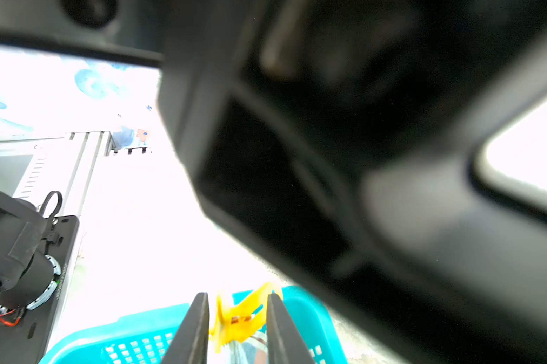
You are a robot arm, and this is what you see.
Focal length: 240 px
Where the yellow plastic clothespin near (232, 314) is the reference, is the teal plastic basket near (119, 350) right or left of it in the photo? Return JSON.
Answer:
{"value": "left"}
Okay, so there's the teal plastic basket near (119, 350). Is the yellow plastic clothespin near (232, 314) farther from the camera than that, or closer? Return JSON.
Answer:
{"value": "closer"}
